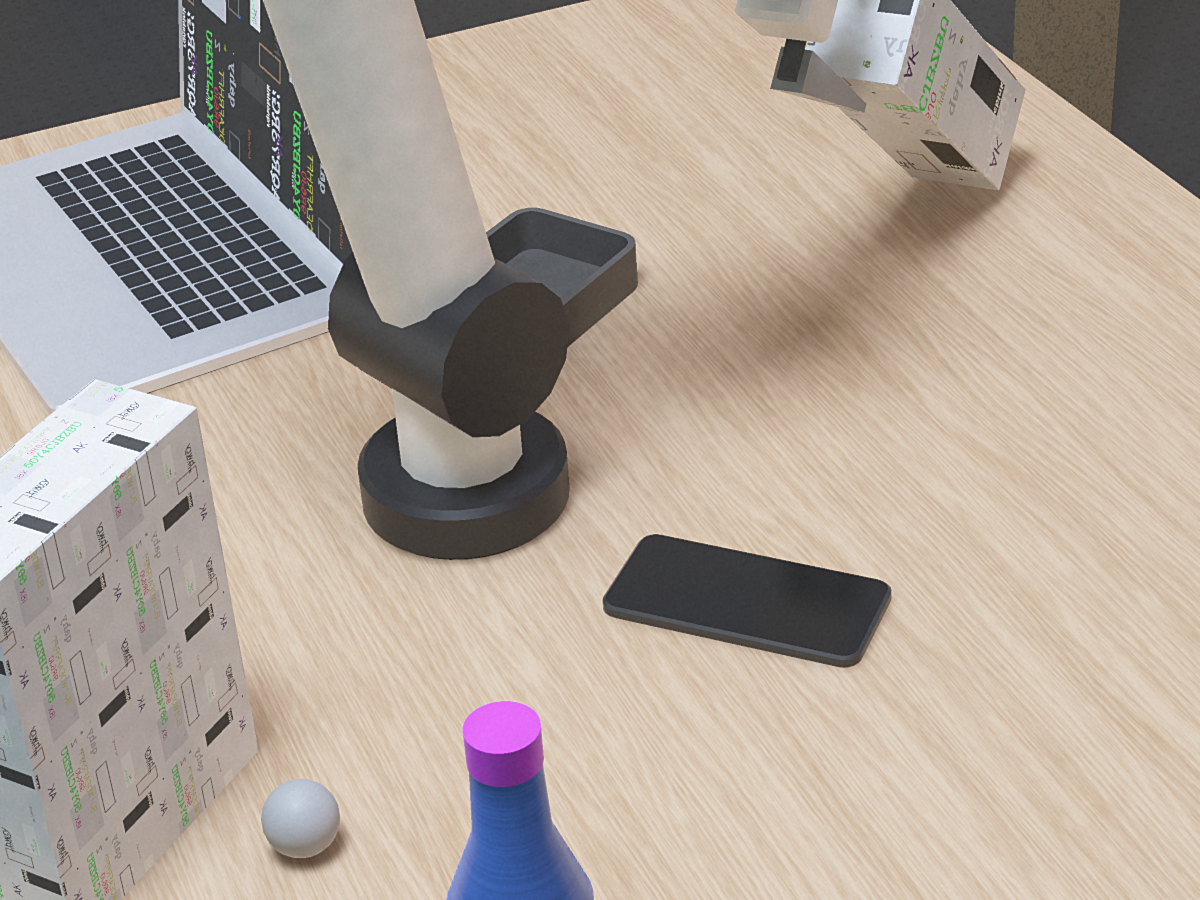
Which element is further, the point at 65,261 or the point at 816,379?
the point at 65,261

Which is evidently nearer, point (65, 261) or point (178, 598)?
point (178, 598)

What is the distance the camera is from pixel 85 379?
156.0 cm

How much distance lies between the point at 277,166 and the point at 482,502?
42.1cm

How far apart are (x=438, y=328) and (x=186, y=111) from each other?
1.963ft

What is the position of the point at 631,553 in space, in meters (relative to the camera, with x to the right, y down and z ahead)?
(0.018, 0.058, 1.390)

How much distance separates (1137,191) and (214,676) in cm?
79.5

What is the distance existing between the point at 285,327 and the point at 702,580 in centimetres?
38.2

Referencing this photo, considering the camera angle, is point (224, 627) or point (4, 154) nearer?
point (224, 627)

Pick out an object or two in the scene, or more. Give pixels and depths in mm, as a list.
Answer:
- phone (749,600): 1348 mm
- ball (300,818): 1191 mm

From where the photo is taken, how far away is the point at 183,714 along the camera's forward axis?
1.208 meters

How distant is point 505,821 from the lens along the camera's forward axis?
94.7 cm

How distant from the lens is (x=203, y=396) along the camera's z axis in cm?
155.9

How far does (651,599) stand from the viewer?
4.439 feet

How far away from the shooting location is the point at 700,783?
1243 millimetres

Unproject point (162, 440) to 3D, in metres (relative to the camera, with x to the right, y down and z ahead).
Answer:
(-0.202, -0.004, 1.138)

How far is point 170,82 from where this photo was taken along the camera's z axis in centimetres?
393.4

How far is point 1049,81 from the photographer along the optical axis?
3517 mm
